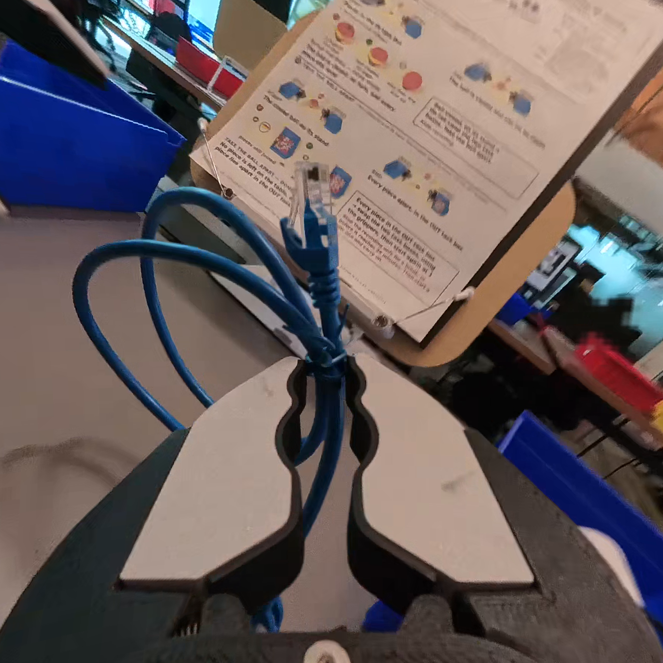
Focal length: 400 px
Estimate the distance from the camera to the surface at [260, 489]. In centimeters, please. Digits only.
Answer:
7
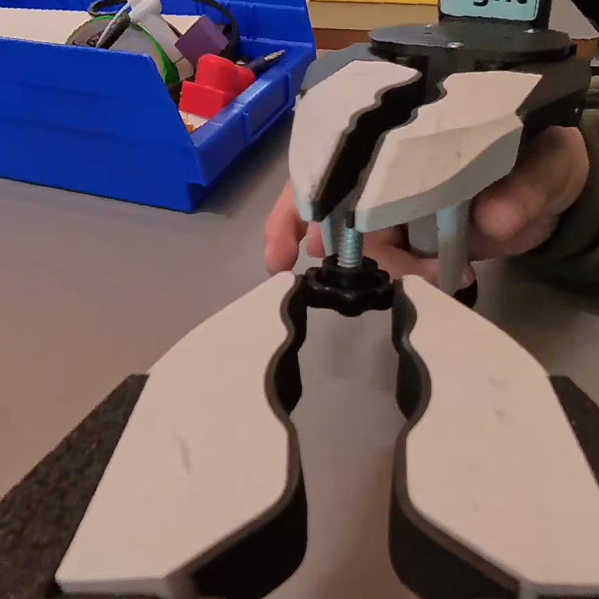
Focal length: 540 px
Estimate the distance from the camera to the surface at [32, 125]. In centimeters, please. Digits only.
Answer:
36
